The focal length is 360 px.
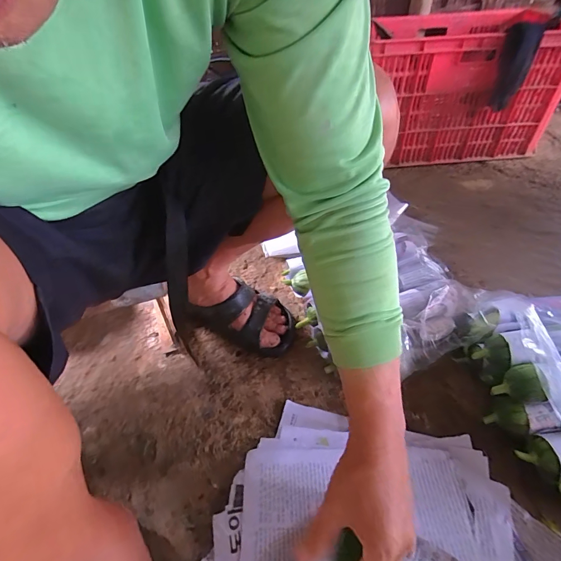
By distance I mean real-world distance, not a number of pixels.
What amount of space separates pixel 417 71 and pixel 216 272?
82.9cm

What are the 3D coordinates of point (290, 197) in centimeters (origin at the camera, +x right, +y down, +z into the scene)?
(0.9, -7.7, 32.9)

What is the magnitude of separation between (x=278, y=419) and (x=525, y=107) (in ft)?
3.78

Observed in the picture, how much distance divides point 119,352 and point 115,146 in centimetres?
48.1

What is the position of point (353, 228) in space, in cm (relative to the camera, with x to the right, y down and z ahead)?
(6.7, -4.7, 32.3)

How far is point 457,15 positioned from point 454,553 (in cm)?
142.6

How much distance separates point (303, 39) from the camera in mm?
230

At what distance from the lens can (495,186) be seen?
3.307ft

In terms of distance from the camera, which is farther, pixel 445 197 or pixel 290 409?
pixel 445 197

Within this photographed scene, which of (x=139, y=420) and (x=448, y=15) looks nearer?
(x=139, y=420)

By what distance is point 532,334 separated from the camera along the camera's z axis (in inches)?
19.26

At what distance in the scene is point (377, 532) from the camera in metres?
0.31

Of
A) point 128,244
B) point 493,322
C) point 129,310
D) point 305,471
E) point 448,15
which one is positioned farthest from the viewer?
point 448,15

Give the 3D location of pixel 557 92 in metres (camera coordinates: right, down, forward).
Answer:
(0.792, -0.536, 1.017)

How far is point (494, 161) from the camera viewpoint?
3.780 feet

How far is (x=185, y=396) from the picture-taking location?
576 mm

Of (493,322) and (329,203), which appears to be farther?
(493,322)

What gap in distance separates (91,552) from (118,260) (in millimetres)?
279

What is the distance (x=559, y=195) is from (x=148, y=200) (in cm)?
110.0

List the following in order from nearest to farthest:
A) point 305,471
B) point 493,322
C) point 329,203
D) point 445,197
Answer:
point 329,203
point 305,471
point 493,322
point 445,197

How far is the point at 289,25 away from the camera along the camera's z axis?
0.733 ft

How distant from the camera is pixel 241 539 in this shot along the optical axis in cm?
42.4

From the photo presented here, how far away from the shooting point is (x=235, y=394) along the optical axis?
57.3 cm
